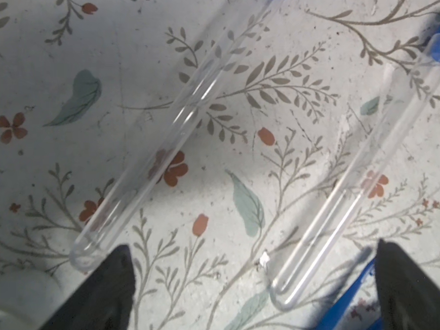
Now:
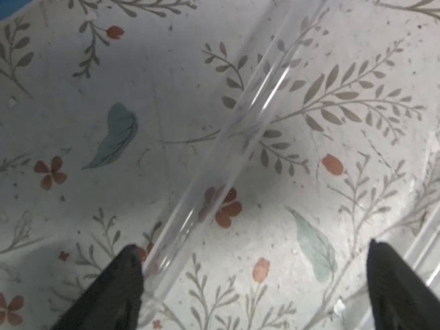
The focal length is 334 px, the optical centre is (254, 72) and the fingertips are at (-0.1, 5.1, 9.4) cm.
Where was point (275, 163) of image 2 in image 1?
[219, 132]
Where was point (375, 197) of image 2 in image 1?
[298, 165]
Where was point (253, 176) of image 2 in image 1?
[200, 142]
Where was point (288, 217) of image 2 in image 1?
[227, 179]
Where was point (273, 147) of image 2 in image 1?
[219, 119]
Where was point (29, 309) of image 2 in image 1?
out of view
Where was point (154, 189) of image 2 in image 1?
[110, 149]
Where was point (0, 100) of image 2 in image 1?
out of view
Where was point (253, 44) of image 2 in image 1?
[208, 32]
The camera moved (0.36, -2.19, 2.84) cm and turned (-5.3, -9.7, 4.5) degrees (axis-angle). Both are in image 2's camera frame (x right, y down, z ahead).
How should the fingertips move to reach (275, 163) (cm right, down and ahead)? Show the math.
Match in image 1: (219, 132)
Lens distortion: small
Without the rotation = (219, 132) rotated by (5.3, 9.7, -4.5) degrees = (279, 101)
Shift in y = 101 - 163 = -62 px
Pixels from centre = 101 - 72 = 29 px
Depth = (focal length * move down - pixels from centre * move ahead) / shift = (334 * (-2.19) - 29 * 2.84) / (-62) = (-731.46 - 82.36) / (-62) = -813.82 / (-62) = 13.1 cm
Right of the camera ~ 0.8 cm
Down from the camera ~ 3.3 cm
Offset = (right, down, depth) - fingertips = (0.8, 3.3, 13.1) - (-0.1, 5.1, 9.4) = (0.9, -1.8, 3.7) cm
Between the fingers? no
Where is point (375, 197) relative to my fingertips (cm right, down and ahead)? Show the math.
Match in image 1: (298, 165)
Lens distortion: small
Without the rotation = (298, 165) rotated by (5.3, 9.7, -4.5) degrees = (362, 129)
Shift in y = 129 - 197 = -68 px
Pixels from centre = 129 - 72 = 57 px
Depth = (focal length * move down - pixels from centre * move ahead) / shift = (334 * (-2.19) - 57 * 2.84) / (-68) = (-731.46 - 161.88) / (-68) = -893.34 / (-68) = 13.1 cm
Right of the camera ~ 4.7 cm
Down from the camera ~ 4.6 cm
Offset = (right, down, depth) - fingertips = (4.7, 4.6, 13.1) - (-0.1, 5.1, 9.4) = (4.8, -0.5, 3.7) cm
Between the fingers? no
